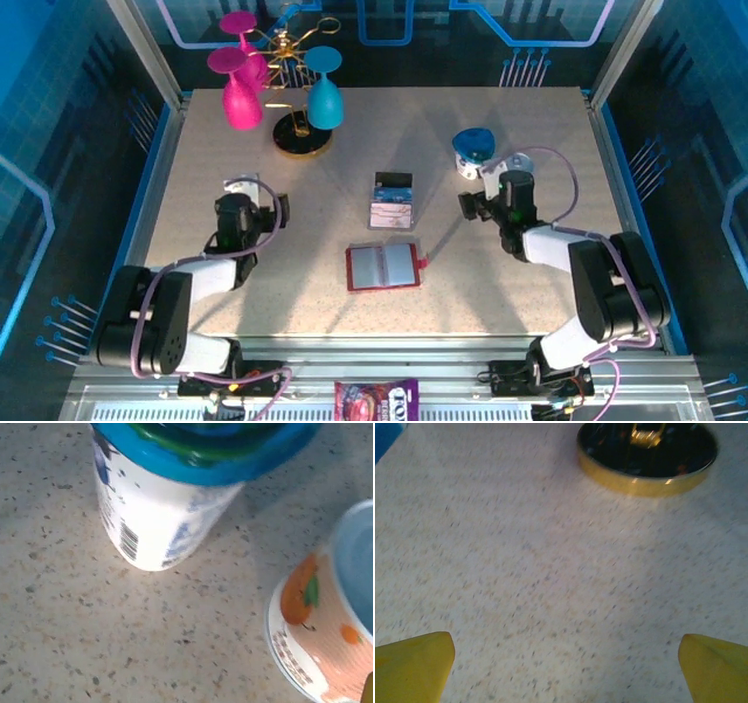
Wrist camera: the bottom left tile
Give the two-axis move, ignoring depth, that centers the gripper on the blue lid @ (177, 444). A rough figure will do. Right by 0.00 meters, up by 0.06 meters
Where along the depth axis is the blue lid @ (177, 444), counting from the camera? A rough figure will do. Approximately 0.09 meters
